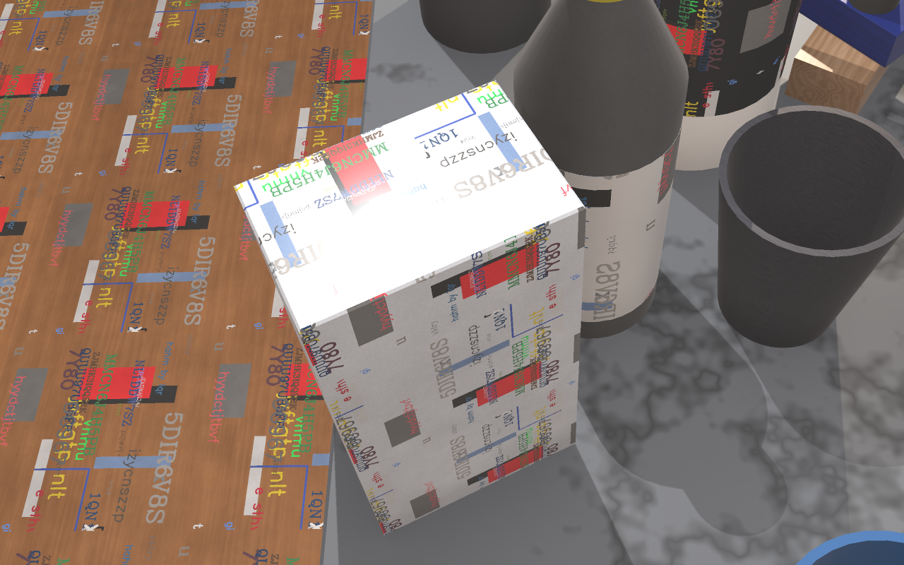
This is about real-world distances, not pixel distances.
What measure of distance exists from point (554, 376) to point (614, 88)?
107mm

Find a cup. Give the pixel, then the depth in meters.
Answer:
(807, 204), 0.445 meters

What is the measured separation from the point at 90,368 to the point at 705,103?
0.97 m

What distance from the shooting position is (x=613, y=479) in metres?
0.42

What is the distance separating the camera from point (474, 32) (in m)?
0.55

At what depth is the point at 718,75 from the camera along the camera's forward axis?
0.45 m

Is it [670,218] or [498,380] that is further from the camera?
[670,218]

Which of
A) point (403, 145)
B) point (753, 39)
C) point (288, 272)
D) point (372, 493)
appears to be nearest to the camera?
point (288, 272)

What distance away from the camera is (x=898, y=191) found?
1.297 ft

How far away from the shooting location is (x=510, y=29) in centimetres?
55.4

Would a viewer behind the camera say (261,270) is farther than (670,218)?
Yes

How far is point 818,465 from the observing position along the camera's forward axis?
0.42m

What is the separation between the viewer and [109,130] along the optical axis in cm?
145.0

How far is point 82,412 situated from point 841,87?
97.6 centimetres

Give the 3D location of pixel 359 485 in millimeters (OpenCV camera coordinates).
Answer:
(-40, 87, 430)

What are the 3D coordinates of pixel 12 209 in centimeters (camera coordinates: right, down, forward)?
(-60.7, -10.1, 138.3)

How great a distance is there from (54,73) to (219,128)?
0.30 meters

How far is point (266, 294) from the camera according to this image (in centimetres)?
126.9
